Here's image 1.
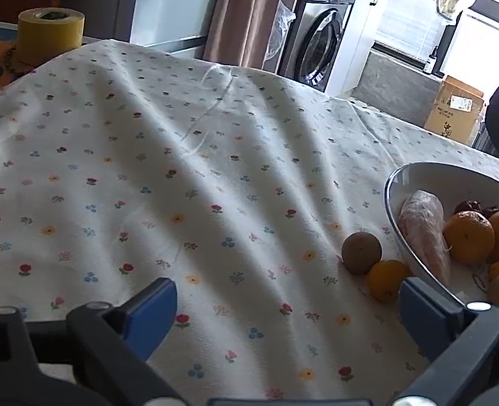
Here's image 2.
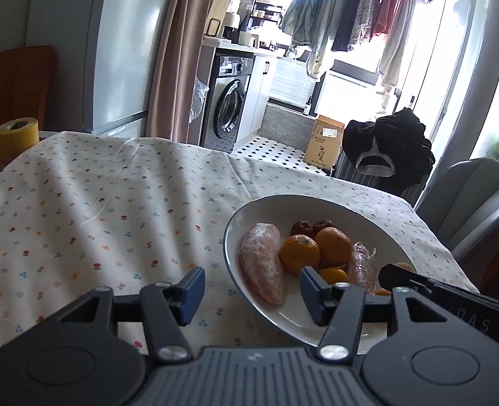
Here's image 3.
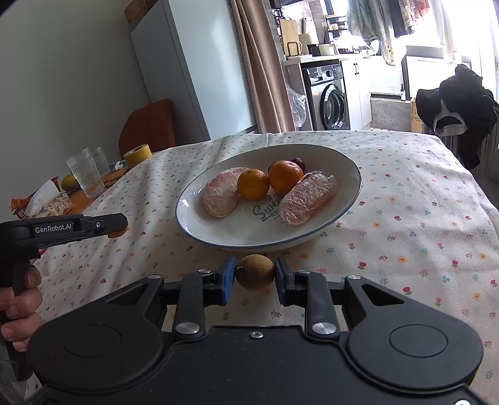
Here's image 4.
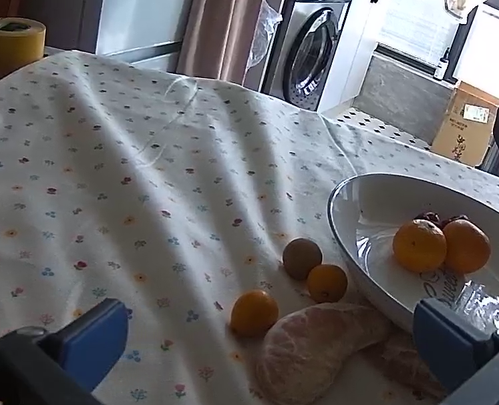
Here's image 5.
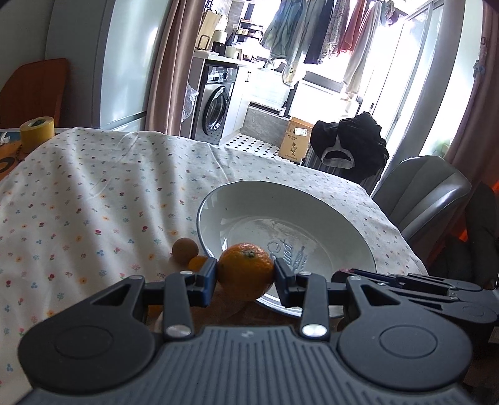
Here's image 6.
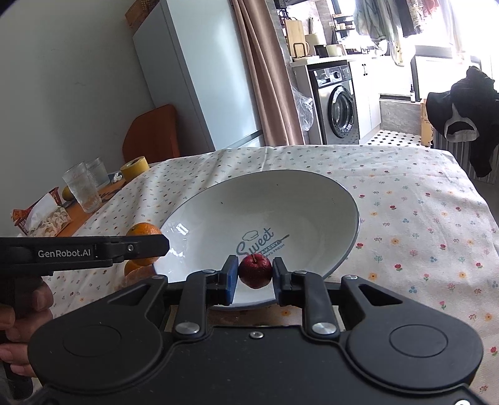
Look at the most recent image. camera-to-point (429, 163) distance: 286 millimeters.
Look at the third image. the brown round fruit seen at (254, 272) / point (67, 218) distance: 142 millimeters.
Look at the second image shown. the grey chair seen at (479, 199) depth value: 735 millimeters.
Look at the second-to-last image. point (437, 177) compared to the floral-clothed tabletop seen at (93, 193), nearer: The floral-clothed tabletop seen at (93, 193).
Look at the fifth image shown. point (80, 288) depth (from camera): 158 millimeters.
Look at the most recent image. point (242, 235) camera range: 259 millimeters.
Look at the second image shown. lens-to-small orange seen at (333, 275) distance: 241 millimeters.
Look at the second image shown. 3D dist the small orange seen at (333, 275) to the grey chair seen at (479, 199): 904 millimeters.
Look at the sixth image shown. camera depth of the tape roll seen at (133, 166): 553 millimeters.
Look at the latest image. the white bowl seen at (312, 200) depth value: 257 millimeters.
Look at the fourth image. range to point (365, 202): 378 millimeters.
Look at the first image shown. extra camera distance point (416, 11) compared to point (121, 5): 1580 millimeters.
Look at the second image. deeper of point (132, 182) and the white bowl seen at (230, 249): Point (132, 182).
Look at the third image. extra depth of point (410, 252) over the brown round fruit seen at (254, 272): 47 millimeters.
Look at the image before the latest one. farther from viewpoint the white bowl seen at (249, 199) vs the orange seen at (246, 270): The white bowl.
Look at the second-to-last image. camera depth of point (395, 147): 1118 millimeters.
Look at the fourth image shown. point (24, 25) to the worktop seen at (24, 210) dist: 304 millimeters.
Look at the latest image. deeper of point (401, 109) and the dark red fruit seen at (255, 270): Point (401, 109).
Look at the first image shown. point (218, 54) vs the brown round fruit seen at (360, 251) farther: Point (218, 54).
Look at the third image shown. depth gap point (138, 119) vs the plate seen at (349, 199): 975 millimeters.
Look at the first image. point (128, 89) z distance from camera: 370 millimeters.
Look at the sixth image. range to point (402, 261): 176 millimeters.
